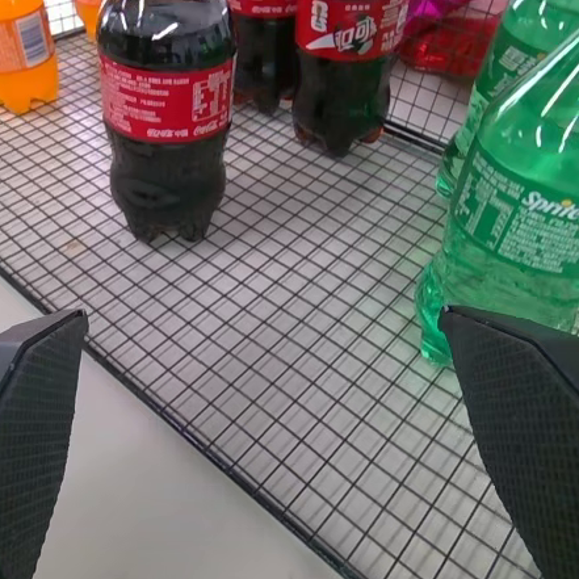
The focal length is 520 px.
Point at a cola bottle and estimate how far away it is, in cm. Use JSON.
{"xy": [351, 21], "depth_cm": 27.2}
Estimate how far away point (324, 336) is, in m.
0.244
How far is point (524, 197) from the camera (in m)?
0.163
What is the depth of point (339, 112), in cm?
31.5
